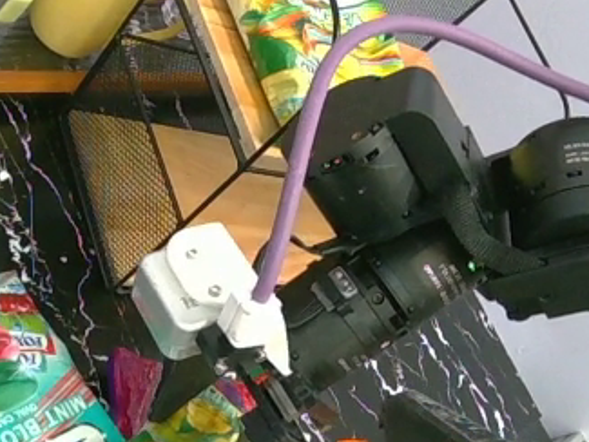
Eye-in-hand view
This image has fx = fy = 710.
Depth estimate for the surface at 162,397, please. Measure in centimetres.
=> 39.9 centimetres.
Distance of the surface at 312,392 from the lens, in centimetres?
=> 32.2 centimetres.
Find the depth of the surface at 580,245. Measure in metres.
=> 0.306 metres.
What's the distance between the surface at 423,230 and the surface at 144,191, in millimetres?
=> 267 millimetres.
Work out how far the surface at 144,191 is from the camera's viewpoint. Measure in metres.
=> 0.541 metres.
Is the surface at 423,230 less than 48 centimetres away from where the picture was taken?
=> Yes.
